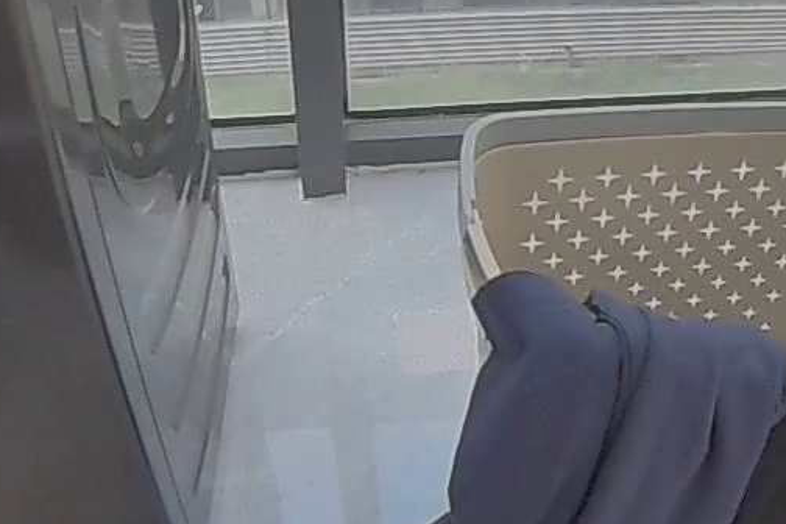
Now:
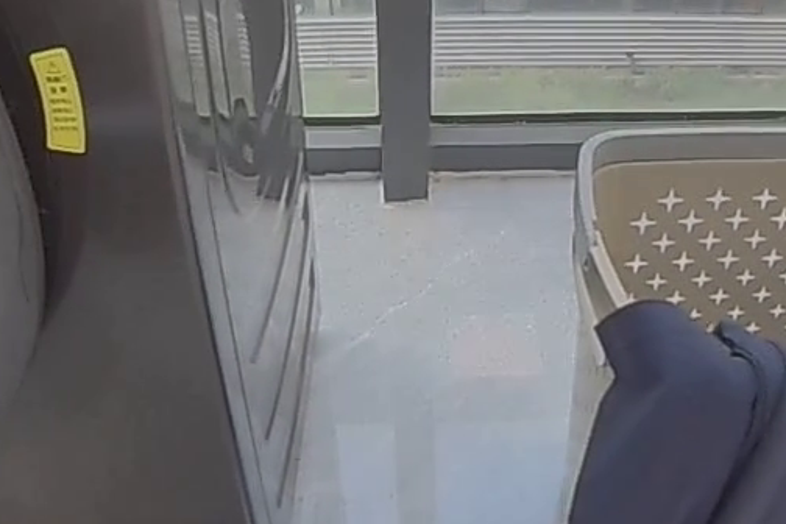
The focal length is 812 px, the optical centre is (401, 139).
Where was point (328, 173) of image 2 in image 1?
[245, 172]
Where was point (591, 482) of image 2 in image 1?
[469, 453]
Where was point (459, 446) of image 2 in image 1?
[375, 432]
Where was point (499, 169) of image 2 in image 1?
[419, 161]
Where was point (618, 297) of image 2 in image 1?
[490, 270]
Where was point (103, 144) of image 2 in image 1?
out of view
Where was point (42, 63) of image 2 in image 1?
out of view
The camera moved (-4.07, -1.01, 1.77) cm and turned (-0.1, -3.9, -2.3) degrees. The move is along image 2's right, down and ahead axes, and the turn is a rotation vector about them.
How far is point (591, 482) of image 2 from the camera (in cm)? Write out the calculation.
Match in image 1: (469, 453)
Lens distortion: too large to triangulate
Estimated depth: about 39.6 cm
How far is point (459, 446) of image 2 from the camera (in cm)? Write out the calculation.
Match in image 1: (375, 432)
Lens distortion: too large to triangulate
Estimated depth: about 77.0 cm
